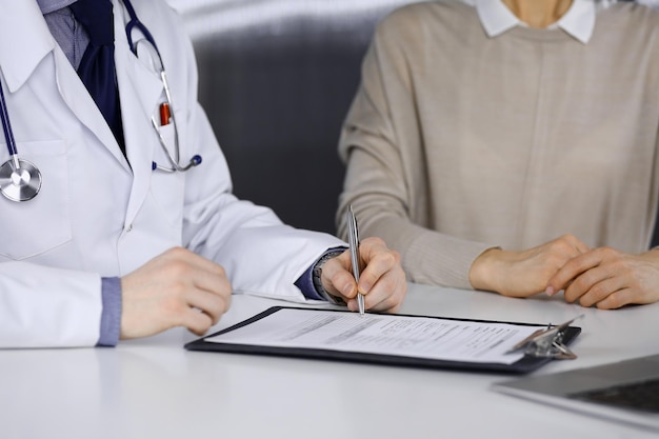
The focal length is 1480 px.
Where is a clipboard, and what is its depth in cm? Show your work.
Location: (377, 357)
Endpoints: (187, 344), (566, 344)
Size in the image = 566 - 187 = 379 px
True size: about 35.3 cm
Distance from the camera = focal length * true size / size in the image = 1480 * 35.3 / 379 = 137.8 cm
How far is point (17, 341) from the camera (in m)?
1.43
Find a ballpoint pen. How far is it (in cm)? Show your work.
Location: (355, 254)
Endpoints: (350, 206), (361, 315)
Size in the image = sqrt((361 - 350)^2 + (315 - 206)^2) = 110 px
True size: about 11.7 cm
Distance from the camera = focal length * true size / size in the image = 1480 * 11.7 / 110 = 157.4 cm
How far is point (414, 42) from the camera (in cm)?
223.6
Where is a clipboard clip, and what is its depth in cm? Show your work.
Location: (547, 342)
Endpoints: (508, 351), (582, 316)
Size in the image = sqrt((582 - 508)^2 + (351 - 316)^2) = 82 px
True size: about 7.7 cm
Distance from the camera = focal length * true size / size in the image = 1480 * 7.7 / 82 = 139.0 cm
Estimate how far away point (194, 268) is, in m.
1.47
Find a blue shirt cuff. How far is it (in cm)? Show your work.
Location: (111, 312)
Endpoints: (108, 345), (112, 278)
Size in the image = sqrt((112 - 108)^2 + (345 - 278)^2) = 67 px
True size: about 6.6 cm
Distance from the camera = focal length * true size / size in the image = 1480 * 6.6 / 67 = 145.8 cm
